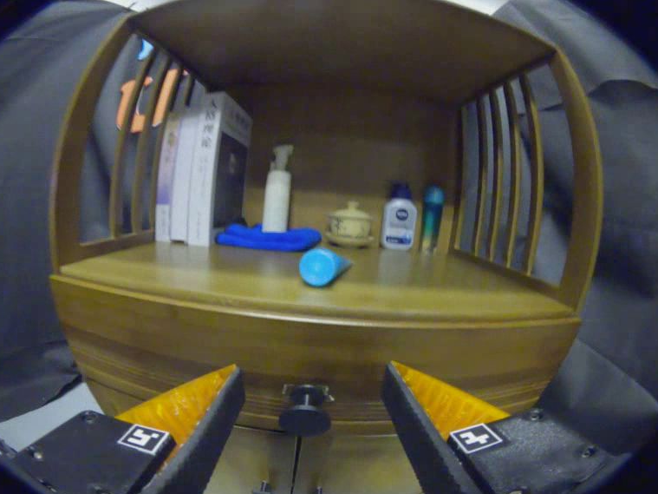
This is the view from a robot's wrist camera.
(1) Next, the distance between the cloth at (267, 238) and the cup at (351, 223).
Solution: roughly 13.9 centimetres
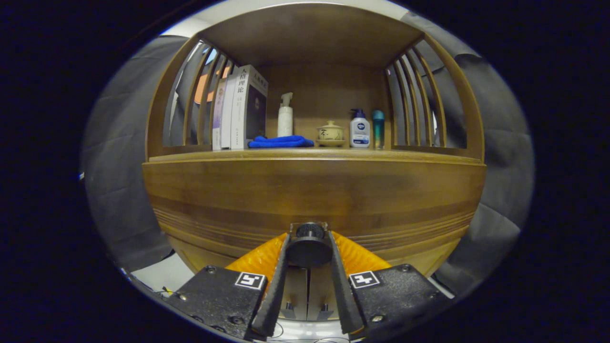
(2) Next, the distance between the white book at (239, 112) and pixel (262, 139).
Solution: roughly 9.6 centimetres
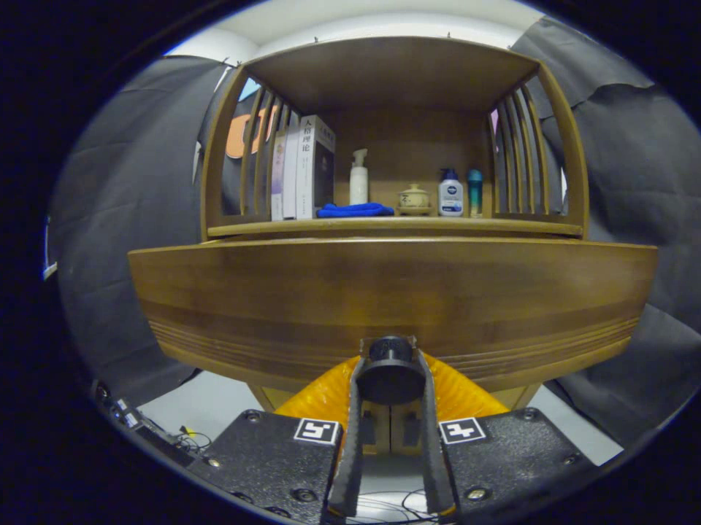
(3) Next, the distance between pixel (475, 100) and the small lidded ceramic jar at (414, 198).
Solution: roughly 35.8 centimetres
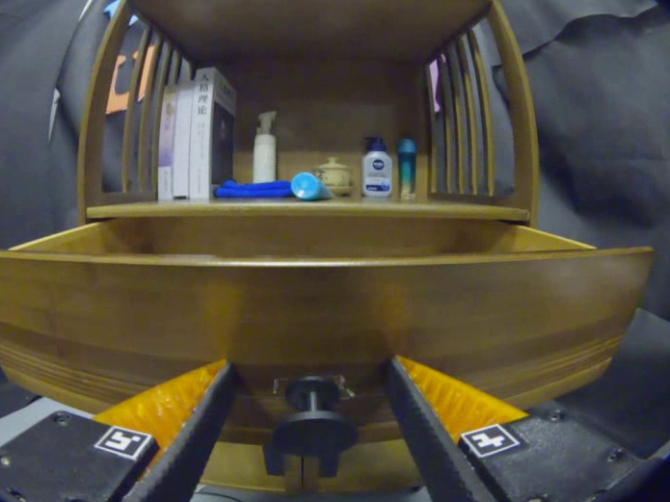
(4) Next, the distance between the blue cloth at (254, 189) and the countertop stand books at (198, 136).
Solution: roughly 14.1 centimetres
